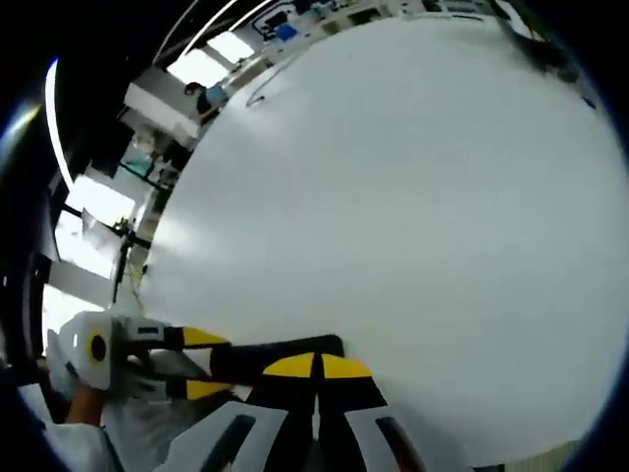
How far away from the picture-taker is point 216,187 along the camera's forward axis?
354 mm

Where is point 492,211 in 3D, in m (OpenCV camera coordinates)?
(0.118, -0.028, 0.100)

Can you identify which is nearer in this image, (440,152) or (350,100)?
(440,152)

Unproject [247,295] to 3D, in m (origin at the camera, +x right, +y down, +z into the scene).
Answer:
(-0.070, 0.043, 0.199)

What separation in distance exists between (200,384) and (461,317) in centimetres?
21.3

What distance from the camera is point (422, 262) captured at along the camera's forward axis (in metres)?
0.121

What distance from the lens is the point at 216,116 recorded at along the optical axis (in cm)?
165.6

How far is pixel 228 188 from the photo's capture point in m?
0.316

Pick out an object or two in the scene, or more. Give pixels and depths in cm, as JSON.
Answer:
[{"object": "black remote", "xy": [265, 356], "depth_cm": 14.4}]

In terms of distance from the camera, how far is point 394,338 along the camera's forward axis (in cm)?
11.5

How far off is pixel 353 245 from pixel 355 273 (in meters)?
0.022

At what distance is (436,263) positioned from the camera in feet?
0.379

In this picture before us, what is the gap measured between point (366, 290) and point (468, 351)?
80mm

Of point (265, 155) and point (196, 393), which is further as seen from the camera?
point (265, 155)

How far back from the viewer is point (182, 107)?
2.347m

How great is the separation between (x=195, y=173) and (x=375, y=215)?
1.950 feet

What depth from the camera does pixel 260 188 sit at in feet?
0.835

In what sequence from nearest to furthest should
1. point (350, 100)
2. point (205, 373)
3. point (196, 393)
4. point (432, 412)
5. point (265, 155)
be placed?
point (432, 412) → point (196, 393) → point (205, 373) → point (350, 100) → point (265, 155)
